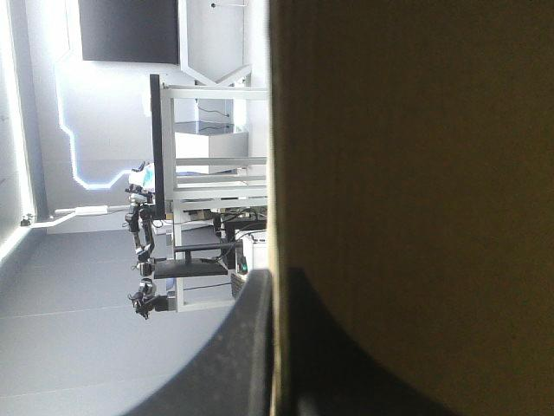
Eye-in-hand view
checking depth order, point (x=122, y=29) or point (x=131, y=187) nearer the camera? point (x=131, y=187)
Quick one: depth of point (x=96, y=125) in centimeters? 482 cm
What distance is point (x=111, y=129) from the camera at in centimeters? 484 cm
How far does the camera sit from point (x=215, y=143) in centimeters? 460 cm
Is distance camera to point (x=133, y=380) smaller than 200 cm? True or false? false
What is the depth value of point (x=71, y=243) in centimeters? 520 cm
